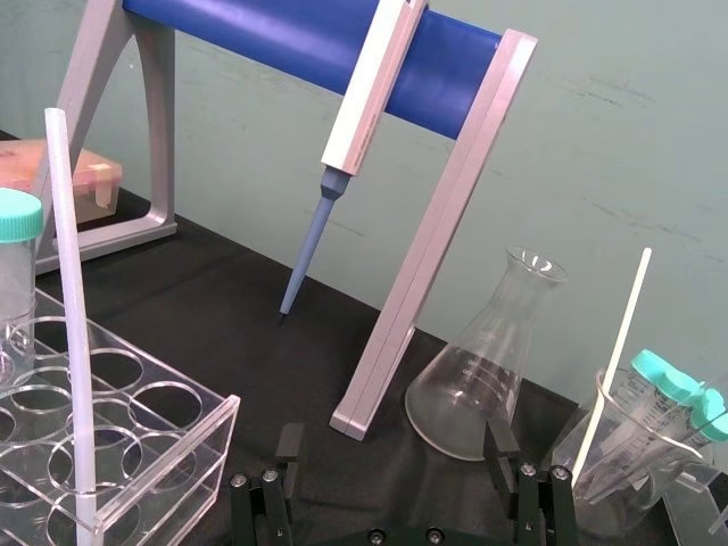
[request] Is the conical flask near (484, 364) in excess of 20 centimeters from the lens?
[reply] yes
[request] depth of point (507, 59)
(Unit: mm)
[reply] 266 millimeters
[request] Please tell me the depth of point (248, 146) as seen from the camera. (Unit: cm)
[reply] 75.6 centimeters
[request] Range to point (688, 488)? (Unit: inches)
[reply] 13.6 inches
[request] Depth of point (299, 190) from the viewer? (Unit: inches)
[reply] 29.6 inches
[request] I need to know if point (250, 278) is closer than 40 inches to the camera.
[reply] yes
